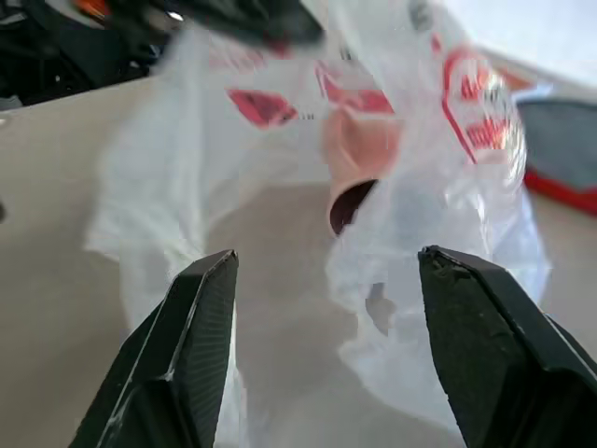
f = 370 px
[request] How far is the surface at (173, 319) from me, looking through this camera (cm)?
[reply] The depth is 6.6 centimeters.
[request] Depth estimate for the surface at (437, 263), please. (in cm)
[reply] The depth is 8.9 centimeters.
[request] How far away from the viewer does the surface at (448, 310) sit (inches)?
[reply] About 3.2 inches.
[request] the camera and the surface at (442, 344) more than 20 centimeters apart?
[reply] No.
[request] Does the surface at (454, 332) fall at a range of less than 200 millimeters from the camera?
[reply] Yes.
